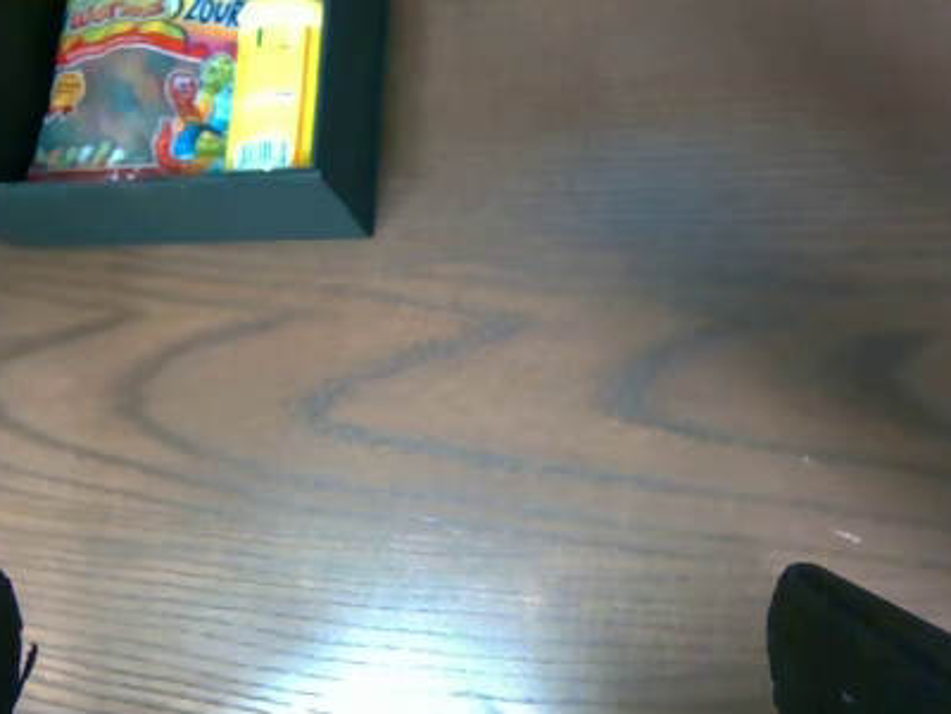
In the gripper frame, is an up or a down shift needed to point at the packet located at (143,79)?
Go up.
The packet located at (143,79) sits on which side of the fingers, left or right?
Going by the photo, left.
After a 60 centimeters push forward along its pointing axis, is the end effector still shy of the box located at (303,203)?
no
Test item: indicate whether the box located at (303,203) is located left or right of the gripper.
I'm going with left.
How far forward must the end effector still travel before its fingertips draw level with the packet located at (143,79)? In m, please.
That'd be 0.34 meters.
